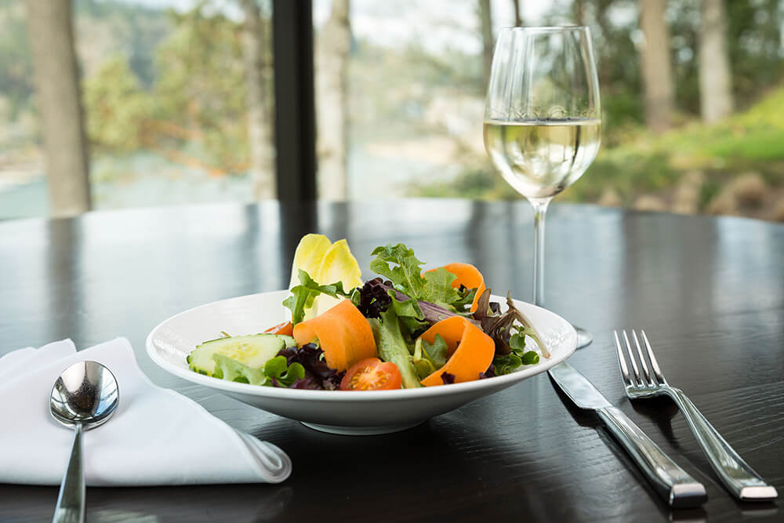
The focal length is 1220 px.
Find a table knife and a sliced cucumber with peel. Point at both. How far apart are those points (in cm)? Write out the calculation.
Table knife: at (633, 440), depth ~ 68.6 cm
Sliced cucumber with peel: at (238, 350), depth ~ 70.8 cm
Gap in the image plane ~ 22.9 cm
Depth gap = 70.8 - 68.6 = 2.2 cm
Straight-line distance = sqrt(gap in the image plane**2 + depth gap**2) = sqrt(22.9**2 + 2.2**2) = 23.0 cm
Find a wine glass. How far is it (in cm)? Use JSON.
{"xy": [542, 121], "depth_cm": 90.3}
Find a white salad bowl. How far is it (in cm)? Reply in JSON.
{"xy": [335, 404], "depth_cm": 65.3}
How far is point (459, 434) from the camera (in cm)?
71.7
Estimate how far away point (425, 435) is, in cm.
71.4
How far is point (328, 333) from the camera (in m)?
0.692
